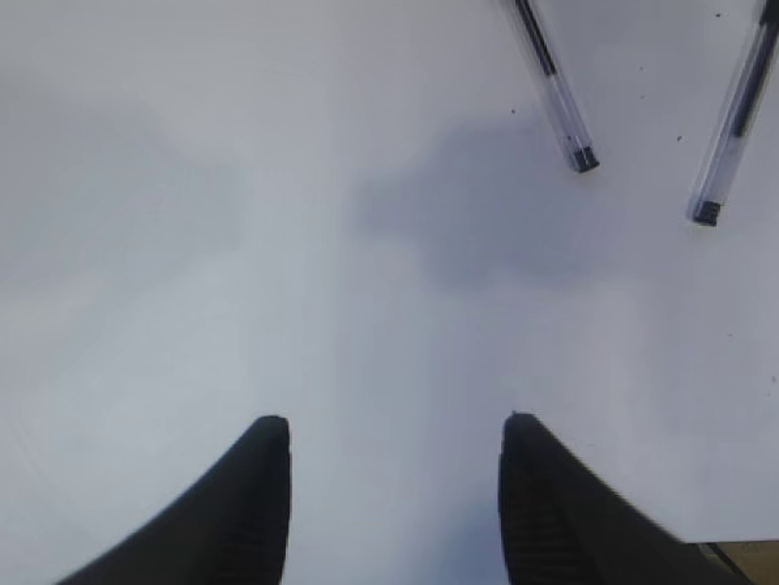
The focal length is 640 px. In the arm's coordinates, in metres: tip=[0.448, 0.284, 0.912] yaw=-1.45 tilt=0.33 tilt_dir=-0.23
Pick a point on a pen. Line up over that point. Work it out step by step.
Pen: at (769, 33)
Where the gripper would land: (353, 350)
Offset right in the image ≈ 0.167 m
Offset up in the image ≈ 0.128 m
Image right, in the arm's axes = (cos(yaw), sin(yaw)) = (cos(-1.45), sin(-1.45)) = (0.121, -0.993)
Image up, in the arm's axes = (-sin(yaw), cos(yaw)) = (0.993, 0.121)
Move = offset right × image right + offset up × image up = 0.167 × (0.121, -0.993) + 0.128 × (0.993, 0.121) = (0.147, -0.150) m
New position = tip + move = (0.448, 0.284) + (0.147, -0.150) = (0.595, 0.134) m
Distance to move = √(0.147² + (-0.150)²) = 0.210 m
Already lined up (within 0.02 m)? 0.210 ≥ 0.02, so no
